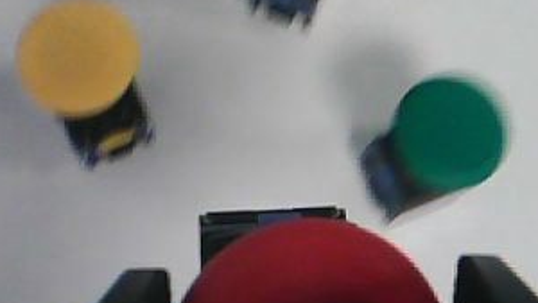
Question: How wide is the yellow button @ (79, 43) where the fingers would close on it in cm? No need to be exact.
Answer: about 4 cm

